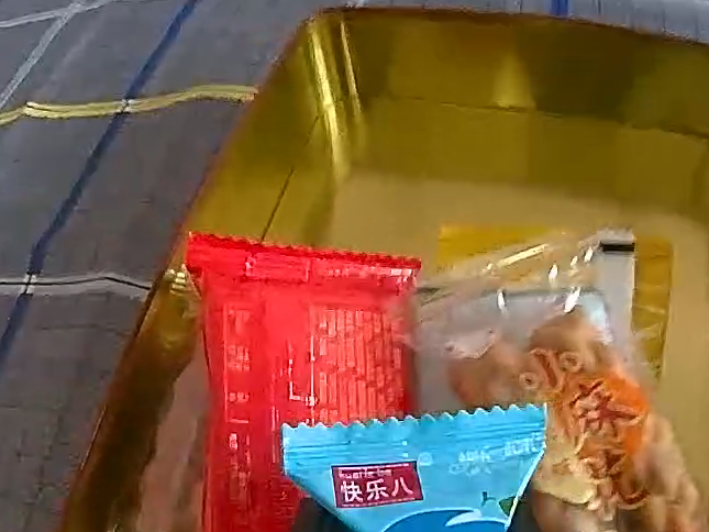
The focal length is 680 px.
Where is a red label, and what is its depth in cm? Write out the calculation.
Pixel: (363, 486)
Opposite edges: (334, 487), (417, 481)
Size in pixels = √((417 − 334)² + (487 − 481)²) = 83 px
Physical size ≈ 1.3 cm
Depth = focal length × physical size ÷ size in pixels = 680 × 1.3 ÷ 83 = 10.7 cm
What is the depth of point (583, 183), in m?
0.25
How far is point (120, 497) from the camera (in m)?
0.16
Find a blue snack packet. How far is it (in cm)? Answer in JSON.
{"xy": [423, 491], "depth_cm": 10.5}
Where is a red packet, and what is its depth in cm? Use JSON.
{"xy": [301, 332], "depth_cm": 15.9}
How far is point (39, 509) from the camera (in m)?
0.20
